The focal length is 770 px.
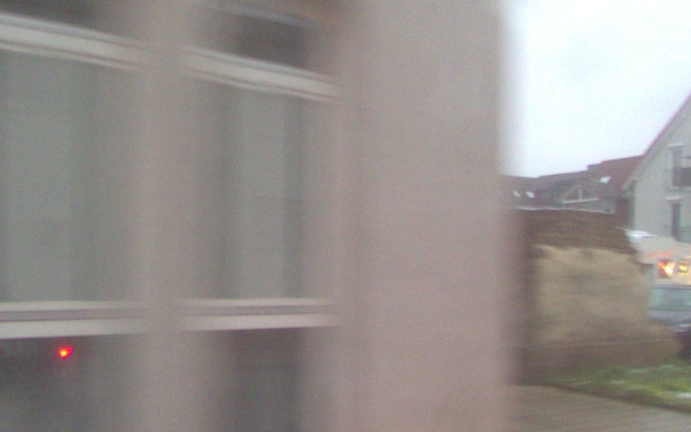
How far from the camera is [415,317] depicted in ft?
15.3

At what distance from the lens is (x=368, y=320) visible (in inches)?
175

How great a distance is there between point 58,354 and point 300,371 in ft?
5.03

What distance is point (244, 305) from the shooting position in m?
4.15

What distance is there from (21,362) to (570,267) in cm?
912

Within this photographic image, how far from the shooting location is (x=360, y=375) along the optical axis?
4361mm

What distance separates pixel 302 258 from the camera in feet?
15.3

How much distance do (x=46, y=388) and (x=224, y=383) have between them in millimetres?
1054

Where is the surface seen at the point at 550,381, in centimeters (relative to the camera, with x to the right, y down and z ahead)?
(278, 220, 1080)

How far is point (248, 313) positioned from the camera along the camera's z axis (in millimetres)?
4137

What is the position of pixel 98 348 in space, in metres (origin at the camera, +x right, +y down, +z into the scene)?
(-1.28, 0.65, 3.80)

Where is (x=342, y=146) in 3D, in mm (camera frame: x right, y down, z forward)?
(-27, -389, 4574)

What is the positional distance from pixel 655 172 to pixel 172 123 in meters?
43.2

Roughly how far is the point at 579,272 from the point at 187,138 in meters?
8.81

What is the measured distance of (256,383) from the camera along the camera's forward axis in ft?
14.2

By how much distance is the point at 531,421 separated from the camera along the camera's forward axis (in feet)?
26.8

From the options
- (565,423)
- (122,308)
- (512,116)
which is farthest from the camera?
(565,423)

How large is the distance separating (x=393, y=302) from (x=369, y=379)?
47 centimetres

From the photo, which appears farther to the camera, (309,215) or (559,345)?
(559,345)

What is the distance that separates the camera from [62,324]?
3488 millimetres

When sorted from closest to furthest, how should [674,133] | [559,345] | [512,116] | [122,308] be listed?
1. [122,308]
2. [512,116]
3. [559,345]
4. [674,133]

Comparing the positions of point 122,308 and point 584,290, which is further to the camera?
point 584,290

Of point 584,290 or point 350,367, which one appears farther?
point 584,290
